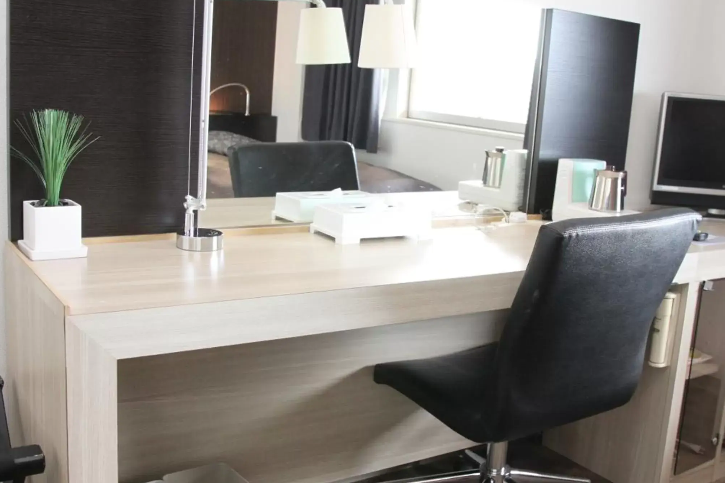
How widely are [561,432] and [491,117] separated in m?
1.05

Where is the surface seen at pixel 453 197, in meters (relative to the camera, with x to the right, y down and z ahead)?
(0.27, -0.13, 2.54)

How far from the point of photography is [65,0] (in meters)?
1.83

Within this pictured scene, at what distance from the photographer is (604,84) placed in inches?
109

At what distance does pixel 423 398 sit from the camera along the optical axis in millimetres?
2085

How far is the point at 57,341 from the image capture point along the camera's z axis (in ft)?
4.89

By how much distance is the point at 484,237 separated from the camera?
7.75ft

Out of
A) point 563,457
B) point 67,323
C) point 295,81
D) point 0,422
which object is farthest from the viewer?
point 563,457

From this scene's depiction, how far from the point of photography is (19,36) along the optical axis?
1799mm

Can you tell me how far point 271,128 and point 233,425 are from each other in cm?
77

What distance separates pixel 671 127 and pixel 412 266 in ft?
4.60

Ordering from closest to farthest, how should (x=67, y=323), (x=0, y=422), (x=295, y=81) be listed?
(x=67, y=323)
(x=0, y=422)
(x=295, y=81)

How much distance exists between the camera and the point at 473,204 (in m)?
2.58

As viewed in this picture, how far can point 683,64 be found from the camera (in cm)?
308

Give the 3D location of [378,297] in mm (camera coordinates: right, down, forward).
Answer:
(33, 115, 1769)

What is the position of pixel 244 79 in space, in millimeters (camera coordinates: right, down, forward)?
(-288, -396, 2097)

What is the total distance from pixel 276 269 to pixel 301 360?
519 millimetres

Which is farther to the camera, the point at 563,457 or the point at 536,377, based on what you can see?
the point at 563,457

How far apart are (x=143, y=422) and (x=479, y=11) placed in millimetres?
1460

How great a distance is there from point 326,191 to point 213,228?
1.10 feet

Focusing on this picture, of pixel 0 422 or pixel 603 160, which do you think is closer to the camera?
pixel 0 422

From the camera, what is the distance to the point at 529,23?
261cm
